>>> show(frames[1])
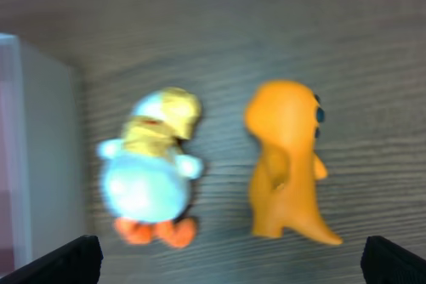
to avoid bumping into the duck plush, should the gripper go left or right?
right

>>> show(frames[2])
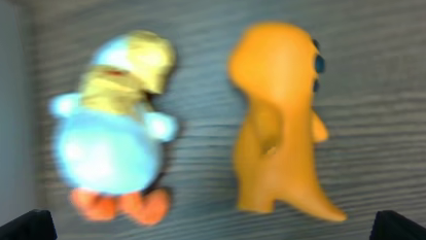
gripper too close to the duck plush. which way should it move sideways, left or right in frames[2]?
right

